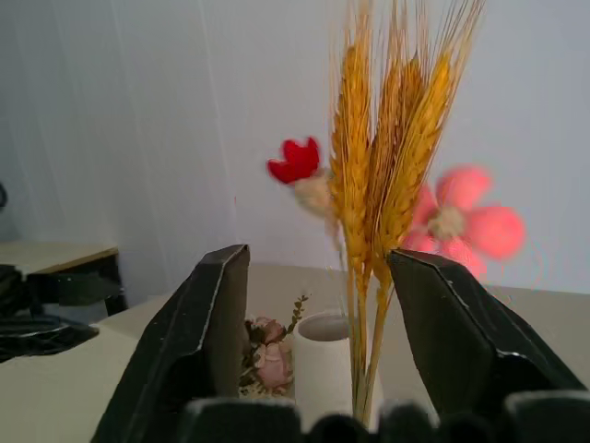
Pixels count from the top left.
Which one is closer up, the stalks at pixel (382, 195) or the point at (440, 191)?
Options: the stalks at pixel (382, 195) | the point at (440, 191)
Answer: the stalks at pixel (382, 195)
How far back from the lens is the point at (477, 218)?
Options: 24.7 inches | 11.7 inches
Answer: 24.7 inches
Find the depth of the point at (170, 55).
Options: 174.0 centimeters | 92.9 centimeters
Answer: 92.9 centimeters
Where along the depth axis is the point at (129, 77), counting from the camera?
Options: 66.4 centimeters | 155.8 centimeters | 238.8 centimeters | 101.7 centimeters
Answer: 101.7 centimeters
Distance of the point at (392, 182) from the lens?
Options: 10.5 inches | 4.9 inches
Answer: 4.9 inches
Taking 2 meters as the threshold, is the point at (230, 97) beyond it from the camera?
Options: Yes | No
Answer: No
